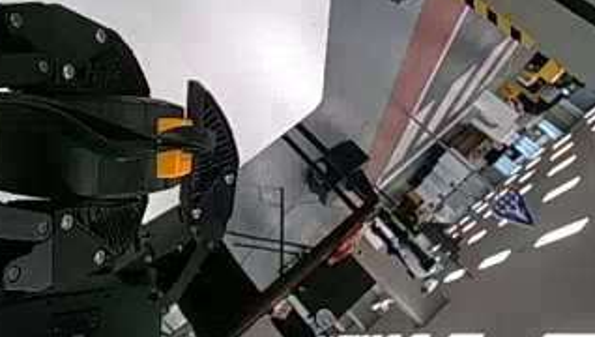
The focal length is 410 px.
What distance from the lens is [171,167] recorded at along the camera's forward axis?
0.563 feet

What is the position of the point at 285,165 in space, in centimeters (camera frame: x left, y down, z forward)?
(11.6, -3.0, 371.3)

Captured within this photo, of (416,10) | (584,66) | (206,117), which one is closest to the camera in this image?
(206,117)

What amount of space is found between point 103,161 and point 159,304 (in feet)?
0.362

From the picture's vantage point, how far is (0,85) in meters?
0.114

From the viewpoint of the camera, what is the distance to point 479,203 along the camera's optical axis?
9265 mm

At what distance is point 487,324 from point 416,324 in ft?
6.936

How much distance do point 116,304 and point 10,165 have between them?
0.100 metres

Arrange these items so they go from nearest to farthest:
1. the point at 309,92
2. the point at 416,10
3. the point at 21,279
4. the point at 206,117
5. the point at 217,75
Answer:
the point at 21,279 → the point at 206,117 → the point at 217,75 → the point at 309,92 → the point at 416,10

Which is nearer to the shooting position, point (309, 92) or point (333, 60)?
point (309, 92)

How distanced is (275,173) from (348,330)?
20.545ft

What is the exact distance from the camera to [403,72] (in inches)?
154.73

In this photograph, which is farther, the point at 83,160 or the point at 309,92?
the point at 309,92

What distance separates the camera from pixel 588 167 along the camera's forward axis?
24.154 ft

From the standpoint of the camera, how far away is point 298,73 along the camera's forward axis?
0.740m

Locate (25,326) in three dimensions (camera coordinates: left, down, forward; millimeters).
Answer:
(124, 72, 181)

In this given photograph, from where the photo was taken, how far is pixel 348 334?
28.804 ft

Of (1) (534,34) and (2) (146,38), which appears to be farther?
(1) (534,34)

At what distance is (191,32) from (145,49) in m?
0.063

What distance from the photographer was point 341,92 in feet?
10.661

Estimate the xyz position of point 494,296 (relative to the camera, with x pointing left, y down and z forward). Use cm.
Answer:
(-292.1, 189.8, 624.2)

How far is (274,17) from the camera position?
576mm

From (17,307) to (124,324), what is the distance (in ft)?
0.168
